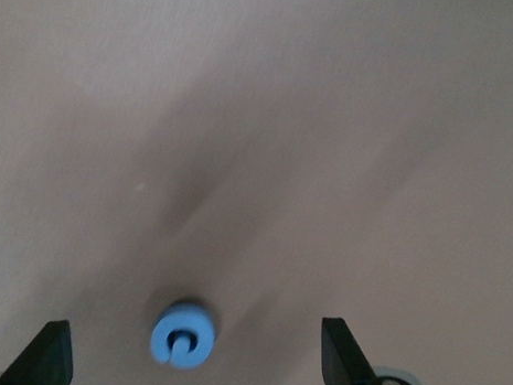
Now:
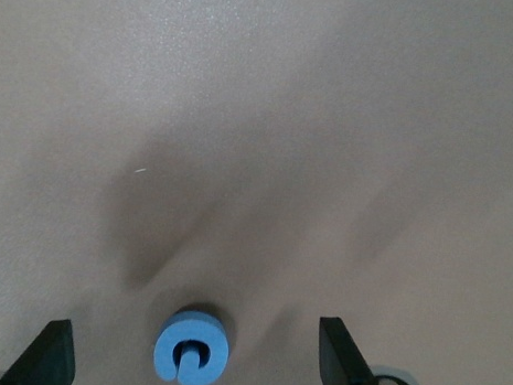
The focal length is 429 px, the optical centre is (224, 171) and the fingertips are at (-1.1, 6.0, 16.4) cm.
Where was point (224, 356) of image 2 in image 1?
[210, 342]
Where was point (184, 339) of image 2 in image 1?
[176, 328]
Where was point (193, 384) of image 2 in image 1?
[183, 366]
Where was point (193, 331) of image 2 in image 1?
[184, 321]
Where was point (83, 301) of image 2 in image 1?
[81, 286]
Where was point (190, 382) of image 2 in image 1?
[180, 364]
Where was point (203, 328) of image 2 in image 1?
[193, 318]
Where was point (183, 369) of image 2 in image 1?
[175, 353]
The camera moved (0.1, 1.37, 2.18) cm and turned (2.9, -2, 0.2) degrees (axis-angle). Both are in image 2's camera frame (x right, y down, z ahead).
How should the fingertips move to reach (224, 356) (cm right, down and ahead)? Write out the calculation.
Same point in image 1: (210, 342)
Lens distortion: small, but the point shifts too little to triangulate reliably
Depth ≈ 17.8 cm
Right of the camera = (x - centre x) · depth / focal length = (224 - 224) · 17.8 / 429 = 0.0 cm
Down from the camera = (y - centre y) · depth / focal length = (356 - 171) · 17.8 / 429 = 7.7 cm
From the fingertips = (right, down, depth) - fingertips = (0.0, 7.7, 17.8) - (-1.1, 6.0, 16.4) = (1.1, 1.7, 1.4) cm
Between the fingers? no
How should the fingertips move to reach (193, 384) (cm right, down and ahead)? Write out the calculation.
Same point in image 1: (183, 366)
Lens distortion: small
With the camera's turn undone = (183, 366) rotated by (-2.9, 2, -0.2) degrees = (198, 392)
Shift in y = 392 - 384 = 8 px, too small to triangulate
Depth ≈ 18.0 cm
Right of the camera = (x - centre x) · depth / focal length = (193 - 224) · 18.0 / 429 = -1.3 cm
Down from the camera = (y - centre y) · depth / focal length = (384 - 171) · 18.0 / 429 = 8.9 cm
From the fingertips = (right, down, depth) - fingertips = (-1.3, 8.9, 18.0) - (-1.1, 6.0, 16.4) = (-0.2, 2.9, 1.6) cm
Between the fingers? no
